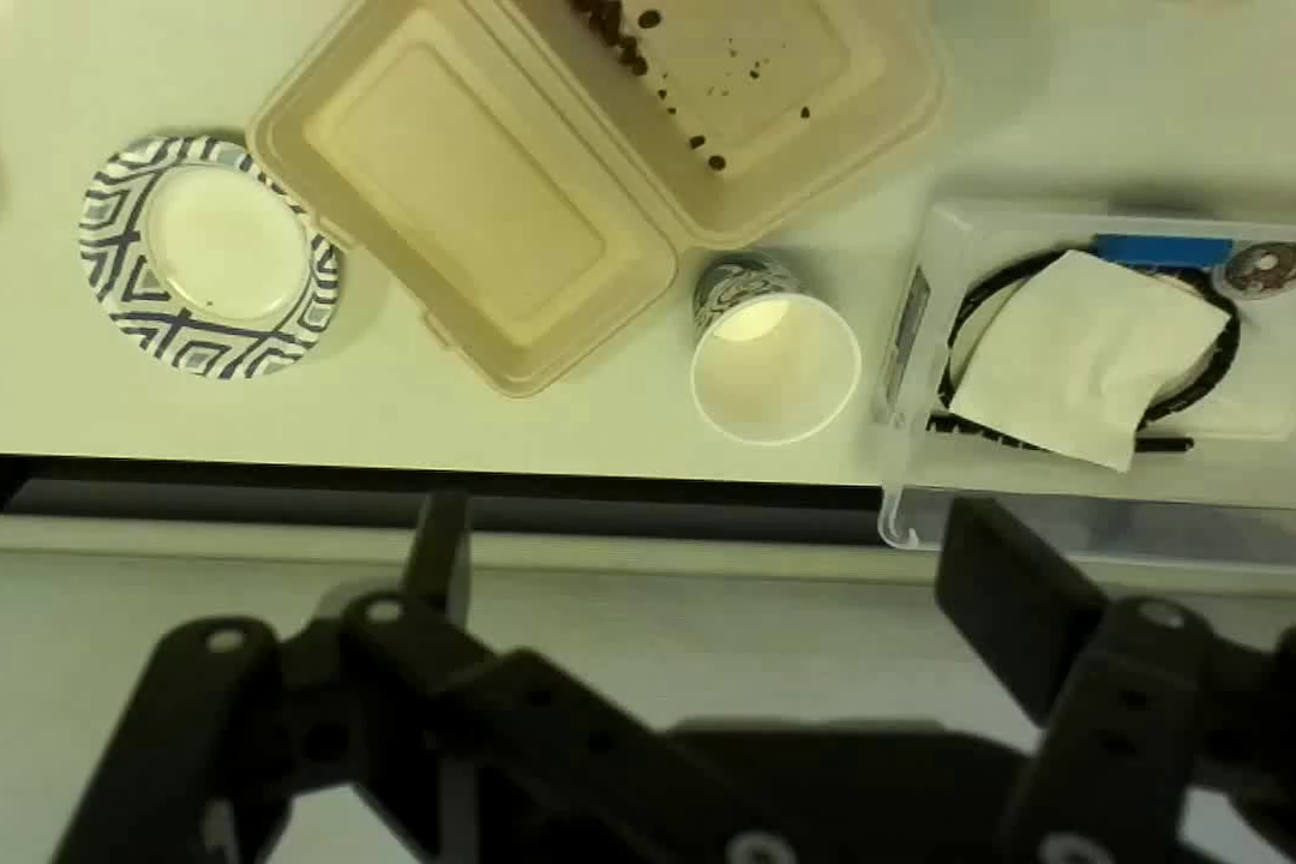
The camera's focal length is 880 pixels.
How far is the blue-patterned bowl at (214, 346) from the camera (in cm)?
54.9
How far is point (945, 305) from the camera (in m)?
0.495
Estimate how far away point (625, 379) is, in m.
0.587
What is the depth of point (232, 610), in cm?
63.3
